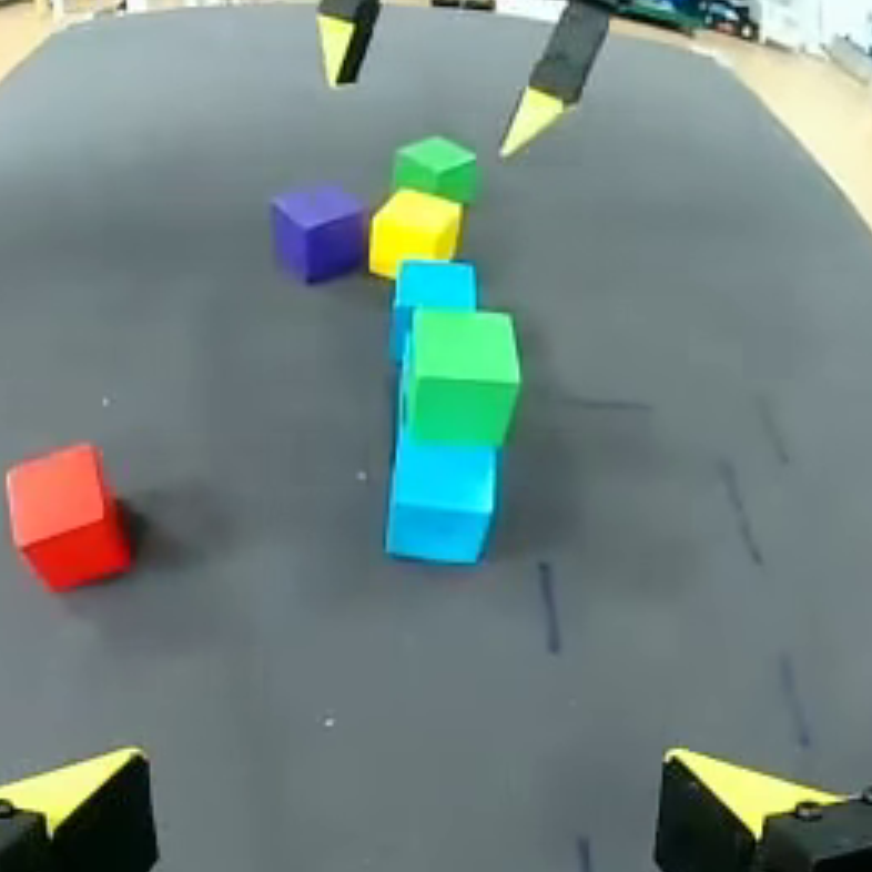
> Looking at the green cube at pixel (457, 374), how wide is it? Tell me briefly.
The green cube at pixel (457, 374) measures 0.031 m across.
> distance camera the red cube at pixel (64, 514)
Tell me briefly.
The red cube at pixel (64, 514) is at a depth of 0.186 m.
